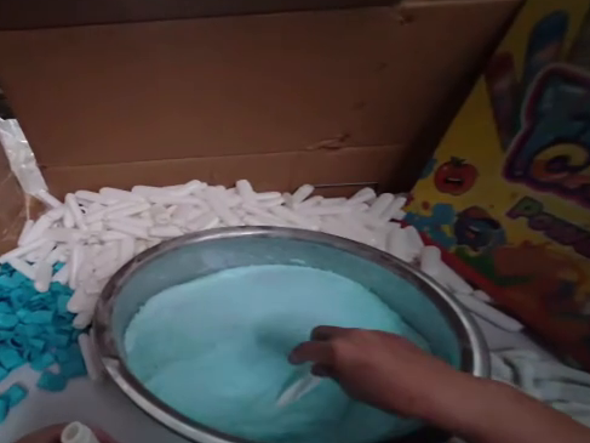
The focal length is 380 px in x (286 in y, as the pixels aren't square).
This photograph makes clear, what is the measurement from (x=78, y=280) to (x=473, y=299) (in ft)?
1.78

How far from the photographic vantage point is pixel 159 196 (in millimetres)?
607

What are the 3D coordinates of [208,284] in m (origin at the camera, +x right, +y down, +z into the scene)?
(-0.111, 0.113, 0.509)

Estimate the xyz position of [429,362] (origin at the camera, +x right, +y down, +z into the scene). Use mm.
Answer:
(84, 125, 293)

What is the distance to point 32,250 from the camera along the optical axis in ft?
1.58

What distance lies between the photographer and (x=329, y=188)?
29.73 inches

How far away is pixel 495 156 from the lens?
61.2 cm

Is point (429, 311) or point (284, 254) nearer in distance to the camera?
point (429, 311)

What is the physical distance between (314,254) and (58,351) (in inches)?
14.64

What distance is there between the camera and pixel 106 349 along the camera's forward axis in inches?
12.61

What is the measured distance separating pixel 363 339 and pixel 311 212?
386 millimetres

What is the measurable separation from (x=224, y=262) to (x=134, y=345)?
252 mm

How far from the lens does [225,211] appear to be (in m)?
0.61

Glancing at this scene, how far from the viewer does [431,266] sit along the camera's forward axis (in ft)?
2.19

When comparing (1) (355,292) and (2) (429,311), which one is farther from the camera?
(1) (355,292)

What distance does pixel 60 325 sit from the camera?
0.41 metres

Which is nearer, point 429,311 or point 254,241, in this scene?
point 429,311

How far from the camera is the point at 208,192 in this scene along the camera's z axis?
2.114 feet

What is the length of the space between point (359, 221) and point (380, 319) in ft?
0.90

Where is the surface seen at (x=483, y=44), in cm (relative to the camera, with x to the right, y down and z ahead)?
(21.9, -29.5, 62.8)

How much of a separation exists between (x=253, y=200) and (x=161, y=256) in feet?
0.79
